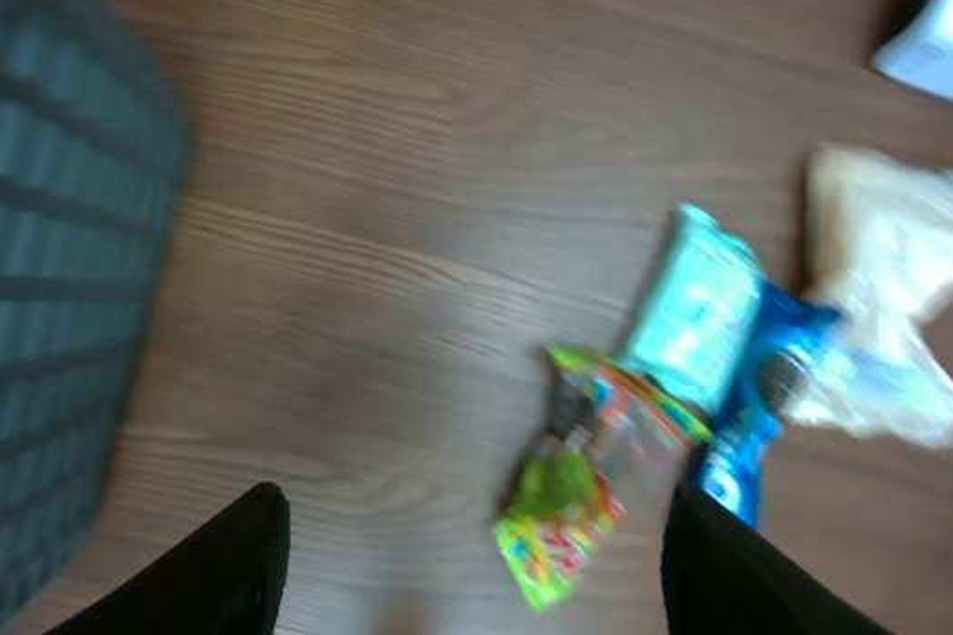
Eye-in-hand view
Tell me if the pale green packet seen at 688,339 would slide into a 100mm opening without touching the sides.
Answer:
Yes.
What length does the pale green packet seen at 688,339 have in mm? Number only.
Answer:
116
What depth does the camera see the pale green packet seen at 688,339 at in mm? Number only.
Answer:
410
